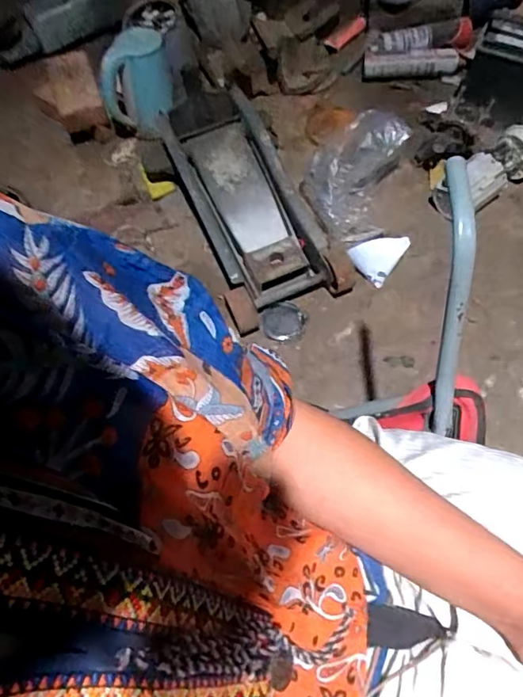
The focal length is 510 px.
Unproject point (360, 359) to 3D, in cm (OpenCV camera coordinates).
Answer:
(19.9, 2.3, 102.1)

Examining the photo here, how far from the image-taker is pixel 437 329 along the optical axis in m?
1.012

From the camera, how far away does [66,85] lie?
4.194 feet

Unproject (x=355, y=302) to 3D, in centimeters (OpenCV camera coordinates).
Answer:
(19.8, -9.8, 106.9)

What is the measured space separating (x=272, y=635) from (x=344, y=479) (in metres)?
0.117

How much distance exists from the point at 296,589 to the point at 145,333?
20.3 cm

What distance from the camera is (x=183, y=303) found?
33.7cm

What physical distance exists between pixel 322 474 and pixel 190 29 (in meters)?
1.475

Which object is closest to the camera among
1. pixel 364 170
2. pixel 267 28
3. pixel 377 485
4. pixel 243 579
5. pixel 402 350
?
pixel 243 579

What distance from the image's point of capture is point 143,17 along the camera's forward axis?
4.347ft

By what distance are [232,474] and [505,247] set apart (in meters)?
1.000

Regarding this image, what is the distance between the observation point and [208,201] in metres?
1.091

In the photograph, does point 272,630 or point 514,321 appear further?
point 514,321

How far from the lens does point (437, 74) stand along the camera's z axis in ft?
4.338

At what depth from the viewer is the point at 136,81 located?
1210 millimetres

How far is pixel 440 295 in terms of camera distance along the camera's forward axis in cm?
104.6

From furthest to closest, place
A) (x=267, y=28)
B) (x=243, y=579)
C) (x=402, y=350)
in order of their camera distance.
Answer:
(x=267, y=28) > (x=402, y=350) > (x=243, y=579)

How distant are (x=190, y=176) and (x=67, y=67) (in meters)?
0.500

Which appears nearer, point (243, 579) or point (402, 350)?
point (243, 579)

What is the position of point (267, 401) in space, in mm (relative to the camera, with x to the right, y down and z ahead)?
(4, 40, 381)

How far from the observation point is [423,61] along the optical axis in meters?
1.304

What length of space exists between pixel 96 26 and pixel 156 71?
41.4 cm

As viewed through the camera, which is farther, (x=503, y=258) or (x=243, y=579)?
(x=503, y=258)
